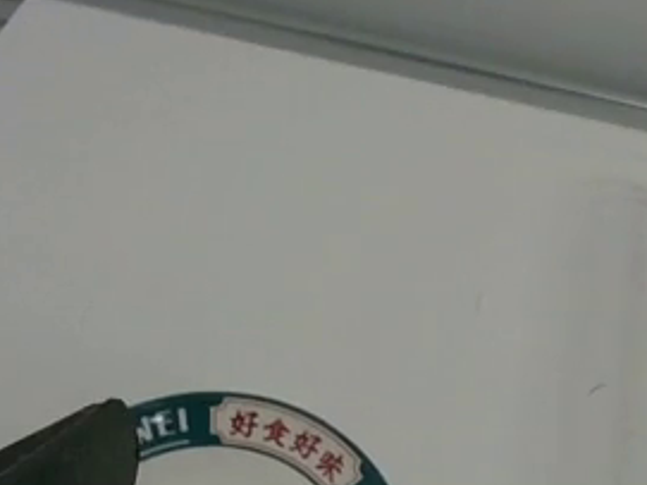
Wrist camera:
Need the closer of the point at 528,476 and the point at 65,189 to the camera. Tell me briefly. The point at 528,476.
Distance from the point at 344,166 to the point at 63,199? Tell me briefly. The distance is about 16.4 cm.
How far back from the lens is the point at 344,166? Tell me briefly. Approximately 58.4 cm.
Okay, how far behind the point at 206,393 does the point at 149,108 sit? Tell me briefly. The gap is 15.8 cm.
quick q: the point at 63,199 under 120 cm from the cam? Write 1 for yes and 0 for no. 1
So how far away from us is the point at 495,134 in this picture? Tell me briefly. It's roughly 61.2 cm from the lens.
